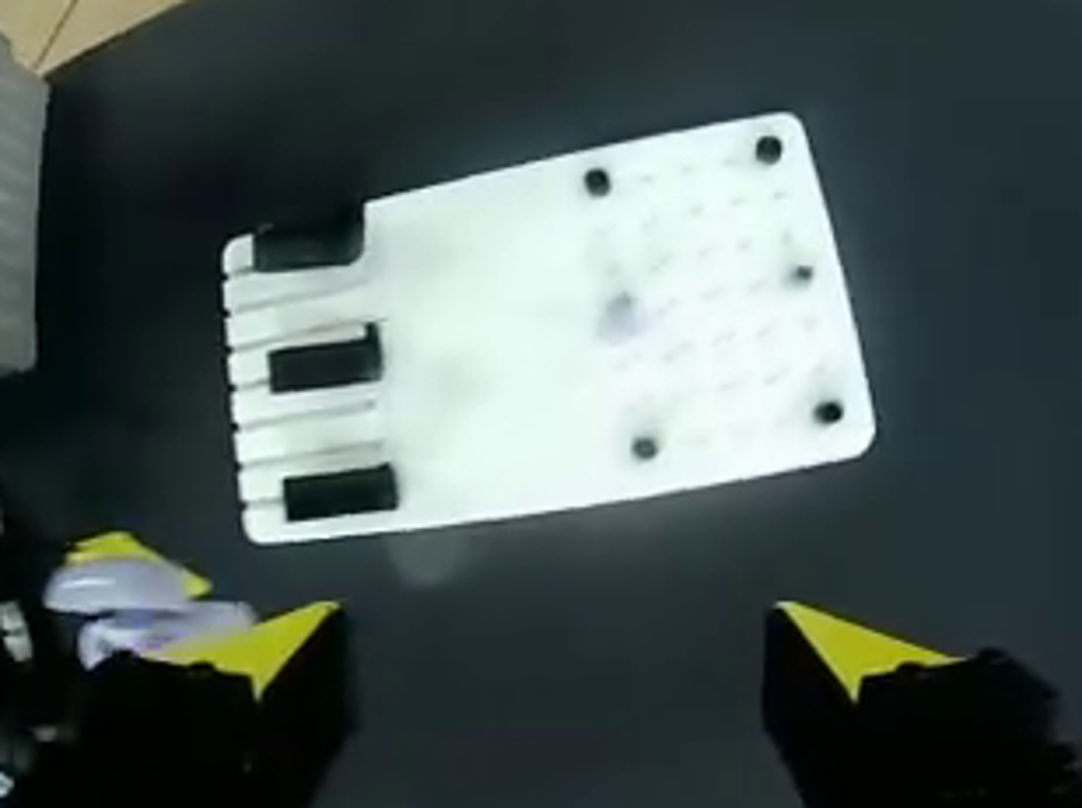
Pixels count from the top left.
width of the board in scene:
6.3in
